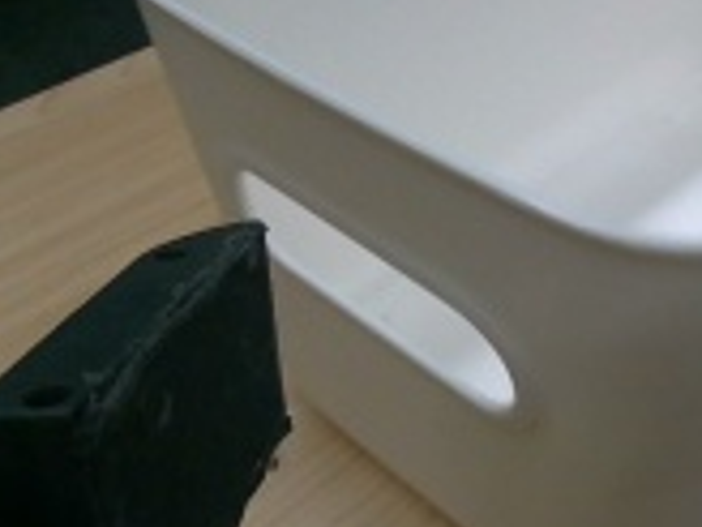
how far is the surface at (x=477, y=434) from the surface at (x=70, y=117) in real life approx 31.4cm
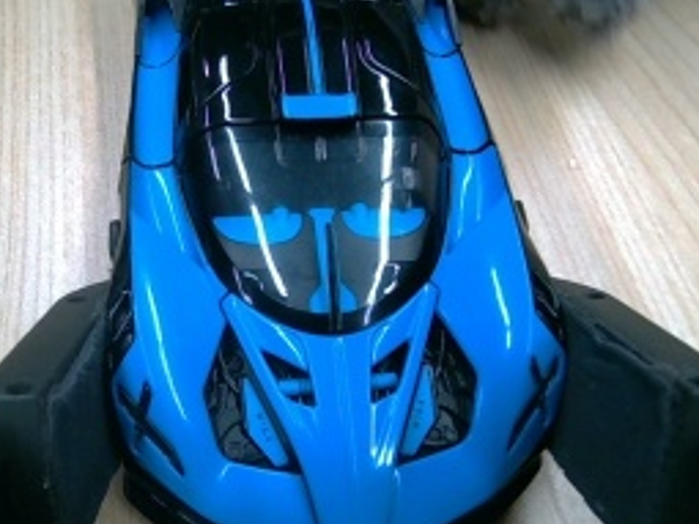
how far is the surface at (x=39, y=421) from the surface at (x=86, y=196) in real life approx 7.3cm
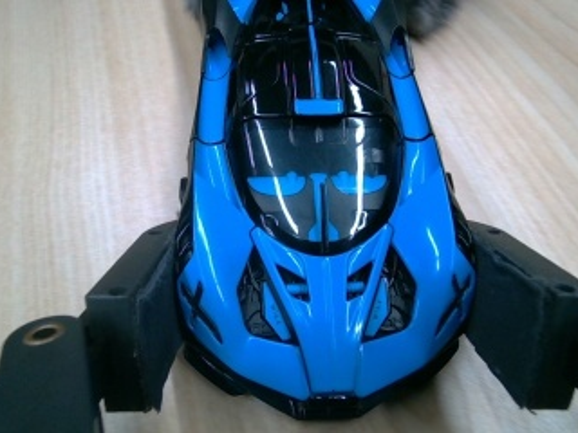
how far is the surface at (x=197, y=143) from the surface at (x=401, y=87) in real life approx 4.8cm
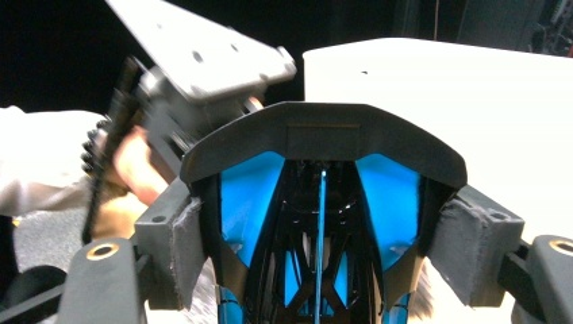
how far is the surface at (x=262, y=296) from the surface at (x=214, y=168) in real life approx 4.0cm
